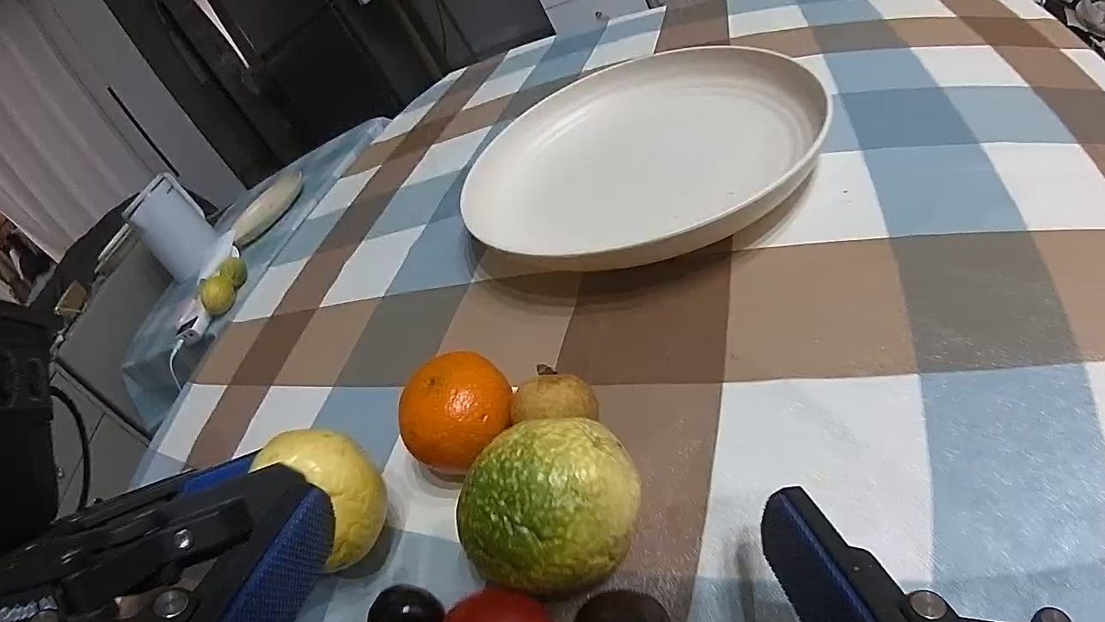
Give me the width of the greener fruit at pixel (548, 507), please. 4.7 cm
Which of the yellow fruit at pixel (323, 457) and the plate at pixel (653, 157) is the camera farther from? the plate
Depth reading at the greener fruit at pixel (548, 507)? 12.1 cm
